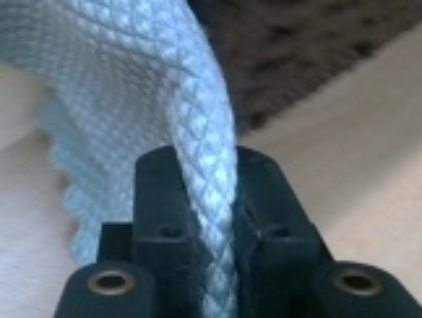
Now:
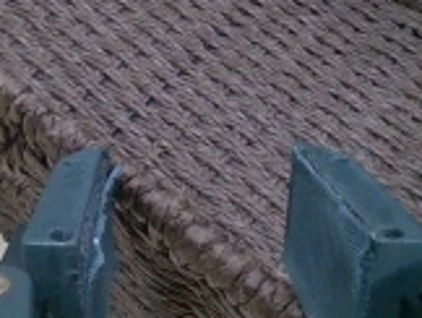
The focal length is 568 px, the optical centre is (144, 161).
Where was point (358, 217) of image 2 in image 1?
on the gripper
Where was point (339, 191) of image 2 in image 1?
on the gripper
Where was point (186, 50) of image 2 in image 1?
out of view
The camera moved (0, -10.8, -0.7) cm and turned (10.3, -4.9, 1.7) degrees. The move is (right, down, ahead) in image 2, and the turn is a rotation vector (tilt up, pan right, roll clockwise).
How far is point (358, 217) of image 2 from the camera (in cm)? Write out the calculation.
In image 1: it moves with the camera, so can't triangulate
Estimated depth: about 7.8 cm
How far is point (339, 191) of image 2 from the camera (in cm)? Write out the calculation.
In image 1: it moves with the camera, so can't triangulate
Estimated depth: about 8.4 cm
